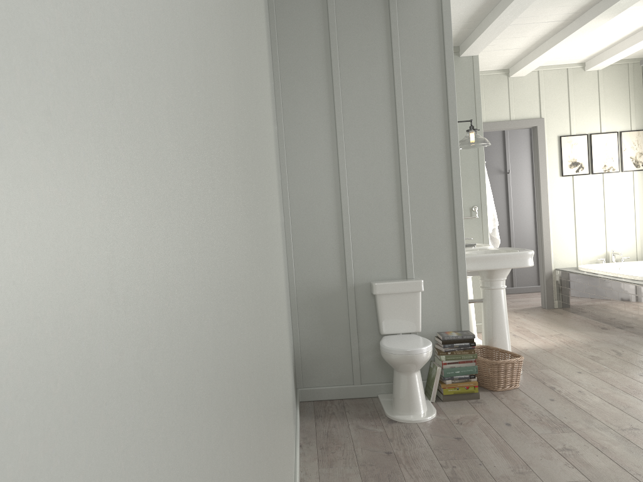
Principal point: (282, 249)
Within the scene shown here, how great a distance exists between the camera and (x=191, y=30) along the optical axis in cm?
63

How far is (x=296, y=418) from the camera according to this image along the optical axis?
3.17 meters

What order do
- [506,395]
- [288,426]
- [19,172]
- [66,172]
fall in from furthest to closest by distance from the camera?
[506,395], [288,426], [66,172], [19,172]

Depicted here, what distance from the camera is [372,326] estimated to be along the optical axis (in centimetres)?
372

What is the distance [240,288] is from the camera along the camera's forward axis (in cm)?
94

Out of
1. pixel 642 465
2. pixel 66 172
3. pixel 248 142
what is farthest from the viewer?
pixel 642 465

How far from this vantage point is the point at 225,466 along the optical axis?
65cm

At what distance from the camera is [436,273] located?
3.69 metres

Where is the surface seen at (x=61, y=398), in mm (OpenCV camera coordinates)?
(-96, 64, 240)

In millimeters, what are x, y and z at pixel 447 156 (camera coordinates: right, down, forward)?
(1085, -613, 3652)

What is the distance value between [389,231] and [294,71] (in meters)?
1.23

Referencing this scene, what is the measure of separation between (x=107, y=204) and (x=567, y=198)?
22.8 ft

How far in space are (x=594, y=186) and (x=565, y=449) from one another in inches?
180

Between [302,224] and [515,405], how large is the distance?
1734 millimetres

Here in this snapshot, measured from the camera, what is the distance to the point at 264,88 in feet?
7.59

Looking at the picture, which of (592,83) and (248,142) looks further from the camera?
(592,83)

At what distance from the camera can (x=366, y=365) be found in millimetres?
3737

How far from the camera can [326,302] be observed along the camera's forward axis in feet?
12.2

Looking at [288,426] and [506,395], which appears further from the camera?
[506,395]

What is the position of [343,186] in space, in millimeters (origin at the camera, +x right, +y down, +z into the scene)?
(401, -417, 3674)

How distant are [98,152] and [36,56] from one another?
0.24 feet

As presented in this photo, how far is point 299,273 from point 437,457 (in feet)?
4.80

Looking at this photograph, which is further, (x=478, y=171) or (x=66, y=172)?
(x=478, y=171)
